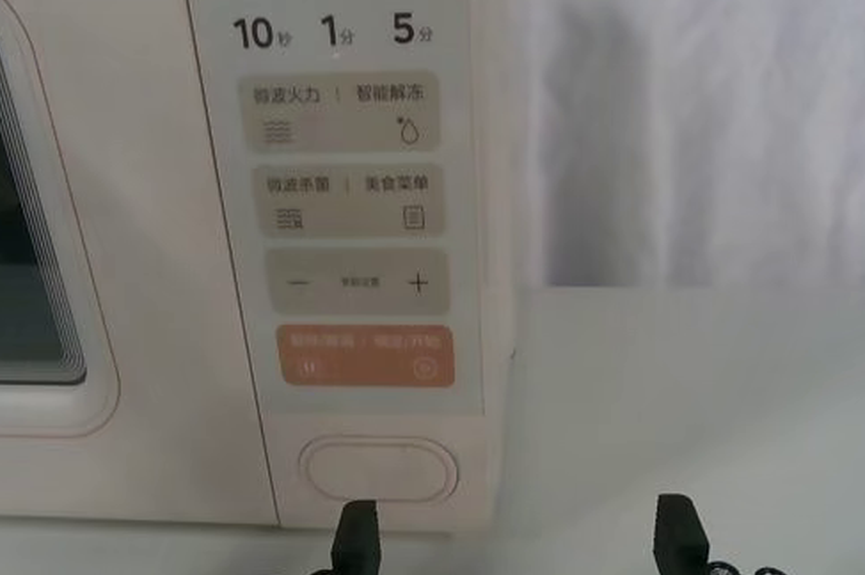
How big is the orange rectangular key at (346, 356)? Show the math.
Actual size: about 5.8 cm
Opposite edges: (279, 356), (453, 356)
Size in pixels = 453 - 279 = 174 px
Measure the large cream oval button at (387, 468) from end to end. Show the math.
Actual size: about 5.6 cm
Opposite edges: (300, 467), (457, 470)
Size in pixels = sqrt((457 - 300)^2 + (470 - 467)^2) = 157 px
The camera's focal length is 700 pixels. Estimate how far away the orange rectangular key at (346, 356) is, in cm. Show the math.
Distance = focal length * actual size / size in pixels = 700 * 5.8 / 174 = 23.3 cm
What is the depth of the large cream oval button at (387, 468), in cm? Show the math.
Distance = focal length * actual size / size in pixels = 700 * 5.6 / 157 = 25.0 cm
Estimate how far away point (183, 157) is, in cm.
21.0
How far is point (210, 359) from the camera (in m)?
0.237
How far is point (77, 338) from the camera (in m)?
0.242
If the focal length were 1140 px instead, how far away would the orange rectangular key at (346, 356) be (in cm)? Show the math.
Distance = focal length * actual size / size in pixels = 1140 * 5.8 / 174 = 38.0 cm
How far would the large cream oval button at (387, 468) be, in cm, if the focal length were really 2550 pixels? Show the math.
Distance = focal length * actual size / size in pixels = 2550 * 5.6 / 157 = 91.0 cm
